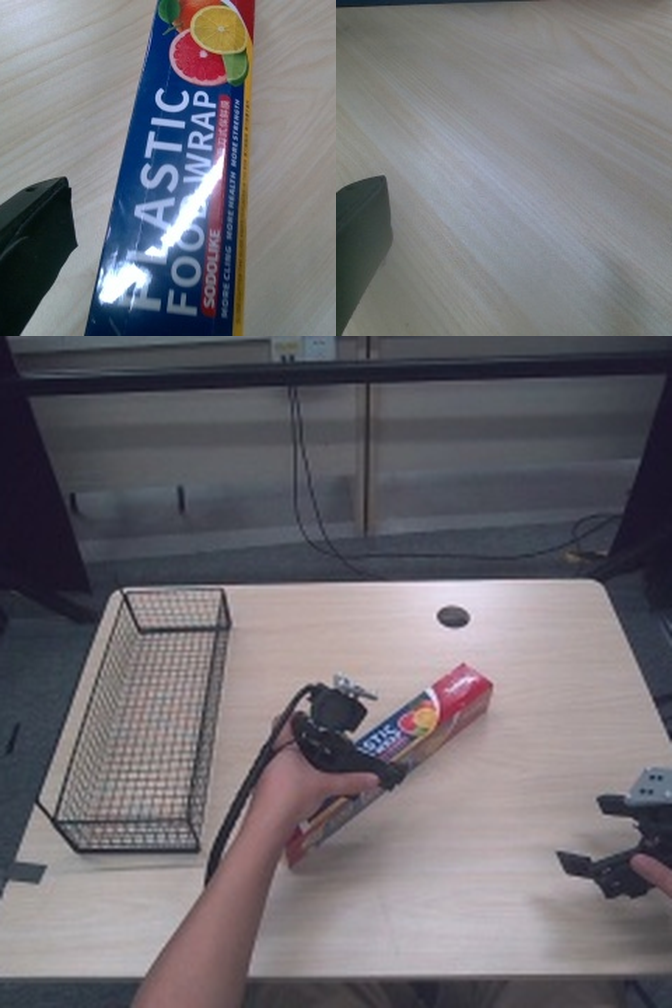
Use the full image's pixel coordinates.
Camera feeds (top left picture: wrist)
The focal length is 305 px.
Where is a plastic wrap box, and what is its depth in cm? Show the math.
Position in the image: (185, 182)
Endpoints: (120, 166), (246, 171)
Apparent size = √((246 - 120)² + (171 - 166)²) = 126 px
True size ≈ 4.8 cm
Distance = focal length · true size / apparent size = 305 · 4.8 / 126 = 11.6 cm
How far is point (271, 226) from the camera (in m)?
0.17
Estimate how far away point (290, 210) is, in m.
0.17
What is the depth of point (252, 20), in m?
0.15
